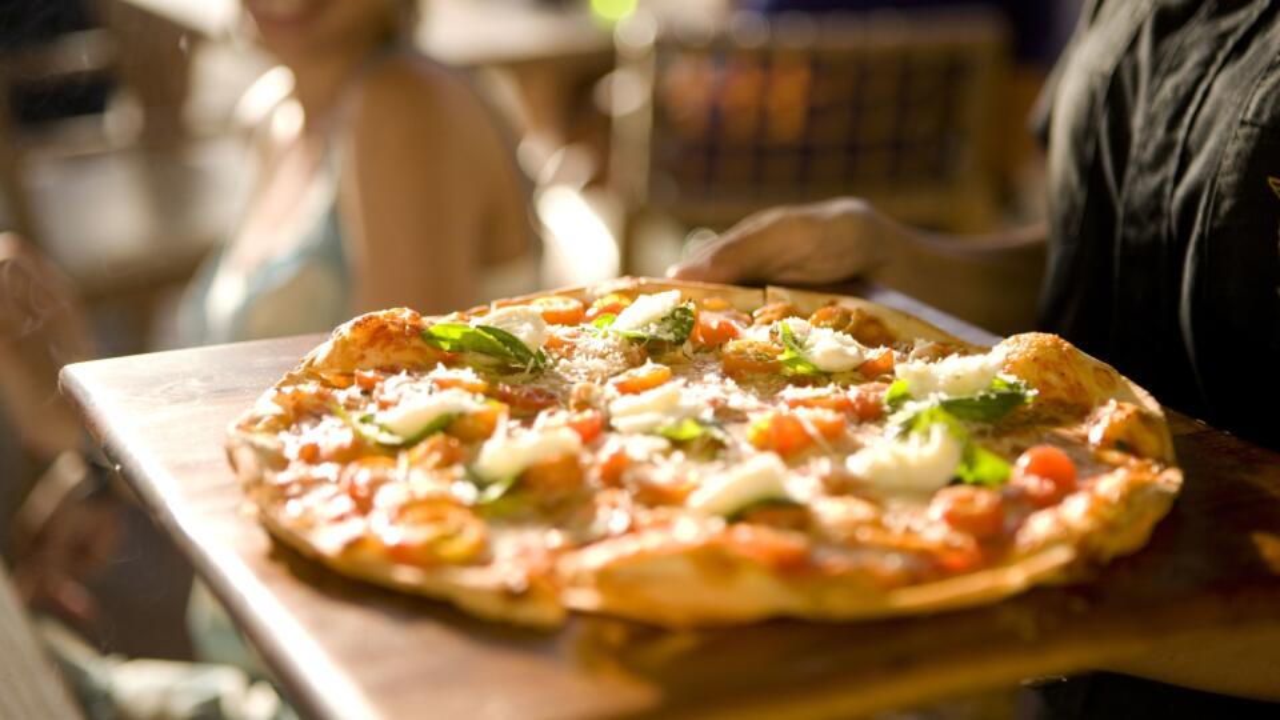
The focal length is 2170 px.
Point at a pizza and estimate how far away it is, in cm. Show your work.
Pixel: (702, 459)
Edges: (228, 446), (1175, 466)
Apparent span = √((1175 − 228)² + (466 − 446)²) = 947 px
Real span ≈ 31.0 cm
Depth = focal length × real span / apparent span = 2170 × 31.0 / 947 = 71.0 cm
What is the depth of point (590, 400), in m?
0.754
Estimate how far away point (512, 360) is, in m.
0.780
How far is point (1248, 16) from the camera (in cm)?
82.0
